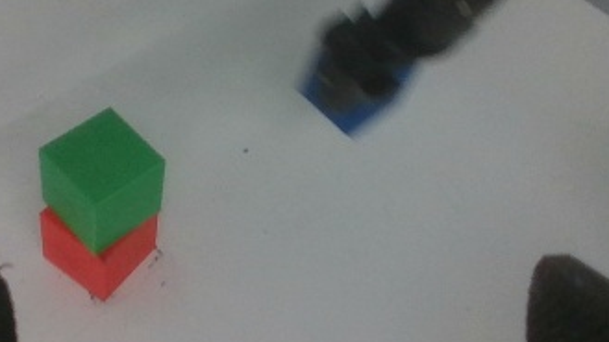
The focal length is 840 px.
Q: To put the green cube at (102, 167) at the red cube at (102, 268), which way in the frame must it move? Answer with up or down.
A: down
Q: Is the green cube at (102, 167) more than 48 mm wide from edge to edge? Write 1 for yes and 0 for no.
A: 1
